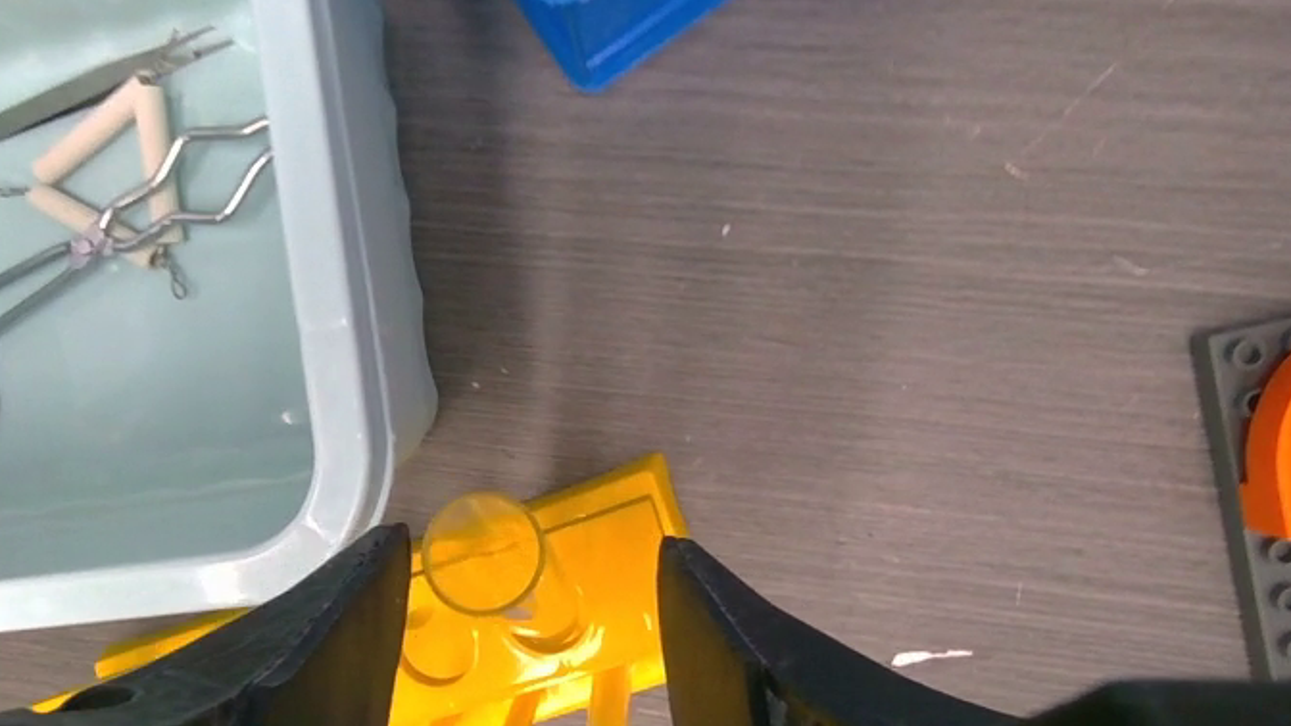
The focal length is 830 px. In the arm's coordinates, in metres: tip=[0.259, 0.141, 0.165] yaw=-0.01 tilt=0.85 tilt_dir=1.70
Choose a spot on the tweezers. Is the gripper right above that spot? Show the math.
Tweezers: pixel (158, 60)
Going straight down, the gripper lands at: (604, 484)
Offset right in the image: about -0.162 m
Offset up in the image: about 0.153 m
Image right, in the arm's axes = (cos(yaw), sin(yaw)) = (cos(-0.01), sin(-0.01)) = (1.000, -0.010)
Image up, in the arm's axes = (-sin(yaw), cos(yaw)) = (0.010, 1.000)
Move = offset right * image right + offset up * image up = -0.162 * (1.000, -0.010) + 0.153 * (0.010, 1.000) = (-0.160, 0.155) m
Target = tip + move = (0.259, 0.141) + (-0.160, 0.155) = (0.099, 0.296) m
Distance to move = sqrt((-0.160)^2 + 0.155^2) = 0.223 m
Lined up (within 0.02 m)? 0.223 >= 0.02, so no
